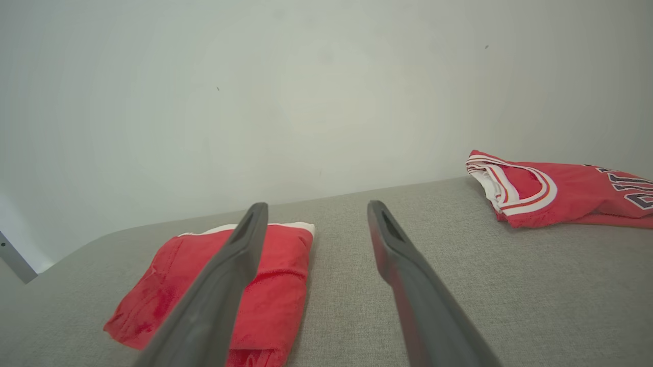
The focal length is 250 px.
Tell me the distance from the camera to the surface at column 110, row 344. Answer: 0.243m
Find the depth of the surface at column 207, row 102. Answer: 0.597m
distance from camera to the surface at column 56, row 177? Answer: 0.744m
